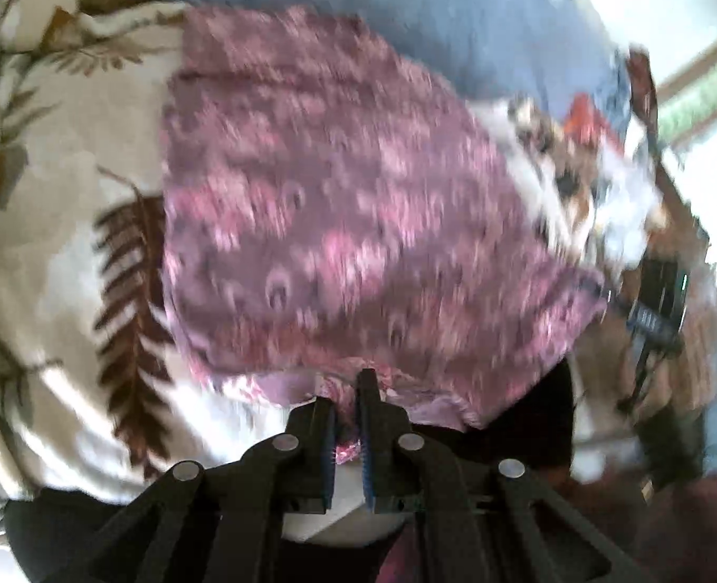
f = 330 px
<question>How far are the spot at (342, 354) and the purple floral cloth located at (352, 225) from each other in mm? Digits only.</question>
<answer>74</answer>
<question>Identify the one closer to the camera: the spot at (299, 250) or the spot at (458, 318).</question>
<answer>spot at (299, 250)</answer>
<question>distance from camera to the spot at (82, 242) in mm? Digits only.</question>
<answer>113</answer>
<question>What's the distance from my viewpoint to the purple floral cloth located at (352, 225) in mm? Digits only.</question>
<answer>186</answer>
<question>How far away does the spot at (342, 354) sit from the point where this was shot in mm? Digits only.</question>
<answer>163</answer>
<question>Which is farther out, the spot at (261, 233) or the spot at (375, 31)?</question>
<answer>spot at (375, 31)</answer>
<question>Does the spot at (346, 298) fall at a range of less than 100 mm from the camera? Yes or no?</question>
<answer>no</answer>
